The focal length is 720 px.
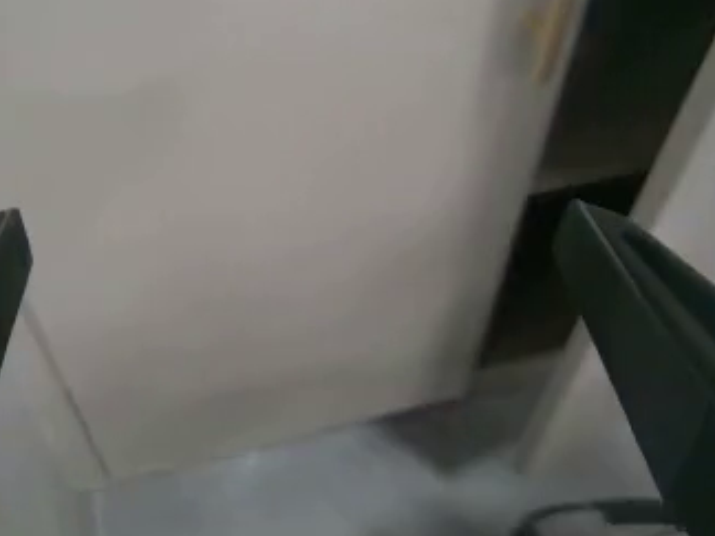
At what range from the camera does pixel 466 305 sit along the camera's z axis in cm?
75.2

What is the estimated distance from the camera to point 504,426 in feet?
3.16

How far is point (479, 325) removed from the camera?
2.603 feet

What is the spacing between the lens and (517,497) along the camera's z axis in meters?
0.90

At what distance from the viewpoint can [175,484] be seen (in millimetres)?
866

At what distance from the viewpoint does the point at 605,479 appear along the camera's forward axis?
0.93 m

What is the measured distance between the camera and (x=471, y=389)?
92.0 cm

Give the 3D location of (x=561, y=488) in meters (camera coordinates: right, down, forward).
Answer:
(0.242, 0.267, 0.917)

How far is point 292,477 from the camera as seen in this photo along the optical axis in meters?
0.89

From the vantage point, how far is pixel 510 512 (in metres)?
0.89
